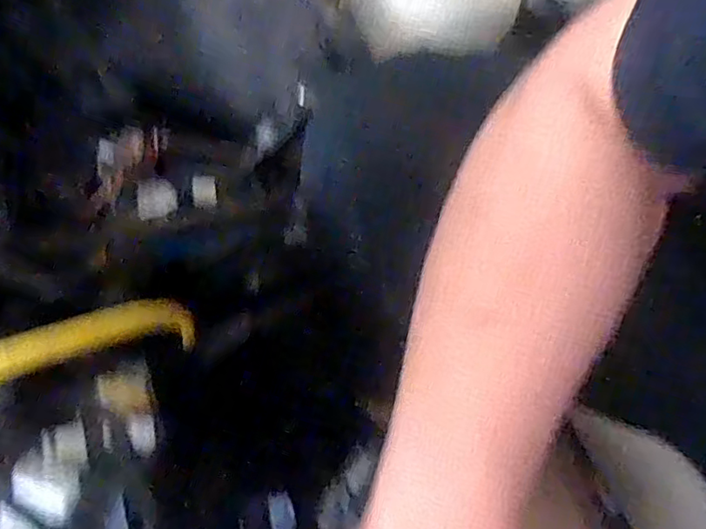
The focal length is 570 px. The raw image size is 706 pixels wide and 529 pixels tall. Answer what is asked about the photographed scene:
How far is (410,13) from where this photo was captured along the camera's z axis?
819mm

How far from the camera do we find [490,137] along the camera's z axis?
29.0 cm

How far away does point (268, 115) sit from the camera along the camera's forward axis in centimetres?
100.9

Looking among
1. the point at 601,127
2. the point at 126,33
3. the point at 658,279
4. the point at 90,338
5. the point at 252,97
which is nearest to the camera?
the point at 90,338

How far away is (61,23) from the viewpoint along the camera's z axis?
82.9 centimetres

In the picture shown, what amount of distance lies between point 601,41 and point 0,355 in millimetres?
281

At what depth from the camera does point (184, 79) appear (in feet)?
3.133

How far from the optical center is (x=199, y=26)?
3.167ft

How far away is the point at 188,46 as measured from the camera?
960 mm

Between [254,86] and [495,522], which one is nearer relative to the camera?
[495,522]

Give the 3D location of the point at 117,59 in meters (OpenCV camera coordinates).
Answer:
(-0.379, -0.330, 0.881)

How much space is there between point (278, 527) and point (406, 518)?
1.263 ft

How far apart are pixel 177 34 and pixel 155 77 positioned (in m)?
0.086

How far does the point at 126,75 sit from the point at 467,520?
863 millimetres

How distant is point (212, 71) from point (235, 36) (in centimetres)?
7.6

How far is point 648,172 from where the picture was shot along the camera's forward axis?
0.811ft

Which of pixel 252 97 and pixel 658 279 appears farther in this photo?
pixel 252 97

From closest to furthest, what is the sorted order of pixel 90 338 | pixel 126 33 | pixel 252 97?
pixel 90 338 < pixel 126 33 < pixel 252 97

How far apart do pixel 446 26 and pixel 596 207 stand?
65.9cm

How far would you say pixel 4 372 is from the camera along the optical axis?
192mm

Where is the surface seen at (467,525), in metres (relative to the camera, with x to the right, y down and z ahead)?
(0.049, 0.115, 0.258)

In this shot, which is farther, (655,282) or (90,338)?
(655,282)

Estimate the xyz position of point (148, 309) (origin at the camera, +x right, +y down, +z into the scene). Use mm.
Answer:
(-94, 21, 251)
